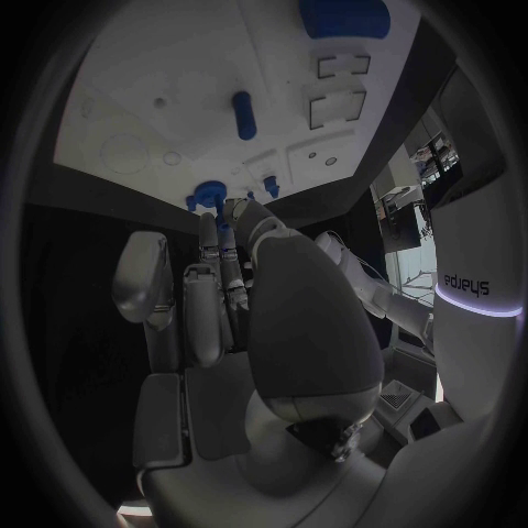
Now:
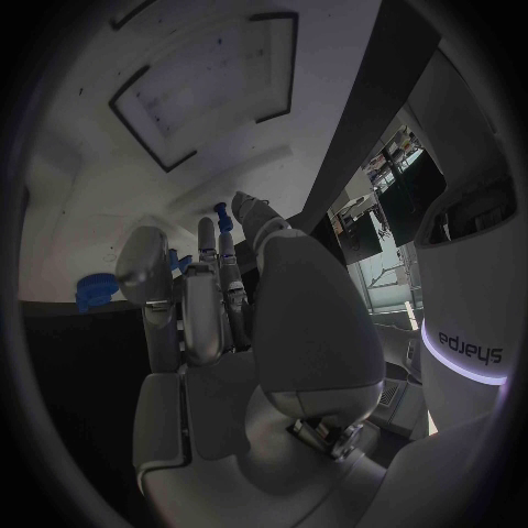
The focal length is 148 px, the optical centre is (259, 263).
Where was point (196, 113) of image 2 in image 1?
[329, 112]
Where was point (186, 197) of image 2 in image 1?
[299, 144]
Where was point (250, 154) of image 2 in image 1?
[335, 130]
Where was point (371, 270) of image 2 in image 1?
[408, 266]
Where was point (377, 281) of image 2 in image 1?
[413, 281]
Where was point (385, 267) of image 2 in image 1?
[423, 270]
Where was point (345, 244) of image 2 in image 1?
[386, 231]
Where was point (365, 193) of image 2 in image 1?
[412, 183]
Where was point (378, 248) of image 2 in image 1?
[418, 244]
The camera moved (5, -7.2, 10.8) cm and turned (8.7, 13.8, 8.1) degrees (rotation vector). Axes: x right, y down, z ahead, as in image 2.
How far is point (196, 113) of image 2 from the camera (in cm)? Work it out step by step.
In image 1: (329, 112)
Lens distortion: too large to triangulate
Depth by eye ≈ 4.4 cm
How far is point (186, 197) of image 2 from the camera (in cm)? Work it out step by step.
In image 1: (299, 144)
Lens distortion: too large to triangulate
Depth by eye ≈ 10.5 cm
